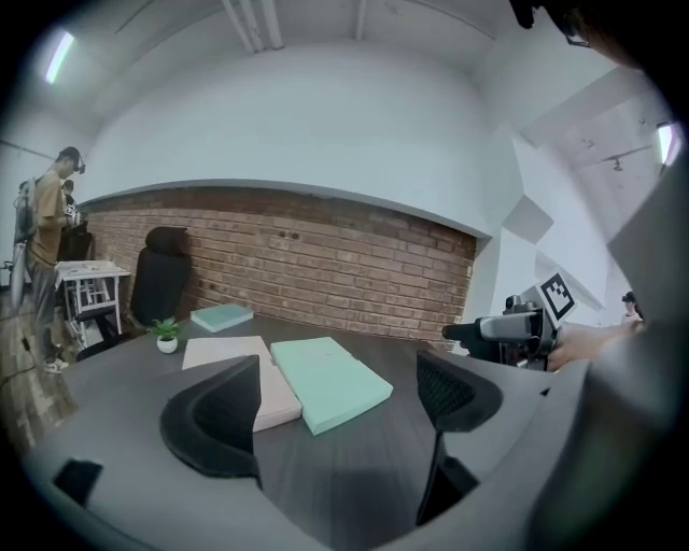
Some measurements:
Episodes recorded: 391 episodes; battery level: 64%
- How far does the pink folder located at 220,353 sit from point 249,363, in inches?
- approx. 18.0 in
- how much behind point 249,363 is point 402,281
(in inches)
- approx. 30.7 in
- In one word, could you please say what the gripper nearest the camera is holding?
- Nothing
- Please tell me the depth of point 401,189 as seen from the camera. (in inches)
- approx. 26.7 in
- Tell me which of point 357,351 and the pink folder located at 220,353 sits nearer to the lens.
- the pink folder located at 220,353
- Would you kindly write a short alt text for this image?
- A wrist-camera view of a dark table with pastel flat items and a small potted plant in a room with a brick wall.
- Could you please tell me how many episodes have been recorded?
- 391 episodes
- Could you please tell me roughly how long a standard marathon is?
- About 42.2 kilometres
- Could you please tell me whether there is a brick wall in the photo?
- Yes, there is.
